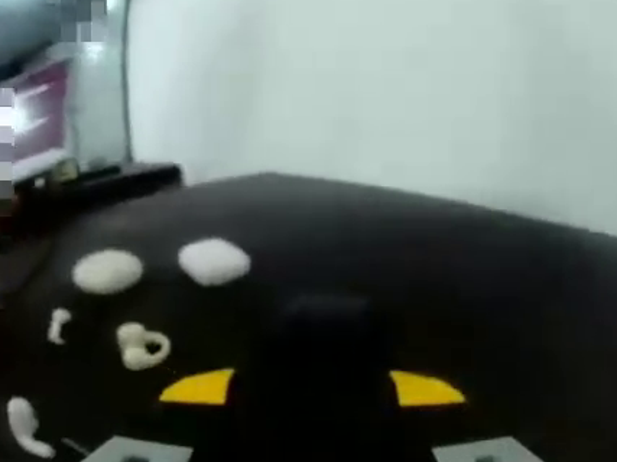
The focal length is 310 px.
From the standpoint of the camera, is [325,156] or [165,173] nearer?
[325,156]

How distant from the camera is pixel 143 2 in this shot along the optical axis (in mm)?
1263

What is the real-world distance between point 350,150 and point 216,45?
2.043 feet

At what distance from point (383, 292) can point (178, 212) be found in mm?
345

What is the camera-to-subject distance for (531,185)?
1.120ft

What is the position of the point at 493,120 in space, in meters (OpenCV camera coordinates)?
(0.260, -0.157, 0.356)

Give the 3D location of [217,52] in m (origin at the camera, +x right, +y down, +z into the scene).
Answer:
(-0.287, -0.562, 0.818)

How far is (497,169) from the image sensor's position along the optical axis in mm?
374

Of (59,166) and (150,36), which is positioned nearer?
(59,166)

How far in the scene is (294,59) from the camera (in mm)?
603

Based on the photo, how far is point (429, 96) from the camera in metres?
0.418

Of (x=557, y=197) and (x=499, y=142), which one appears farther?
(x=499, y=142)

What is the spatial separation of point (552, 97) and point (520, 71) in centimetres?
5.6

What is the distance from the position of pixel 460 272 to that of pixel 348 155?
0.406 meters

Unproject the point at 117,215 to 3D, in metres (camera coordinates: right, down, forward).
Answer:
(-0.331, -0.027, 0.458)

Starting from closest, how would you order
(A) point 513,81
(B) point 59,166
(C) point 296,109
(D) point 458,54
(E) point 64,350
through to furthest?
(E) point 64,350 < (A) point 513,81 < (D) point 458,54 < (B) point 59,166 < (C) point 296,109

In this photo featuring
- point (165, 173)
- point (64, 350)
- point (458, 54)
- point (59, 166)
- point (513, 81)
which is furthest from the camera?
point (165, 173)

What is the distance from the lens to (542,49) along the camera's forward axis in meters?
0.262

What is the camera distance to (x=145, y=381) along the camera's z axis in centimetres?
12.2

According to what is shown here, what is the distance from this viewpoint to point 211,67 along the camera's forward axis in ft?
2.816

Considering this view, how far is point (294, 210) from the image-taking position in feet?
1.332

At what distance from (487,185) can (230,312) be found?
0.395m

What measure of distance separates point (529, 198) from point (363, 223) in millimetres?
251
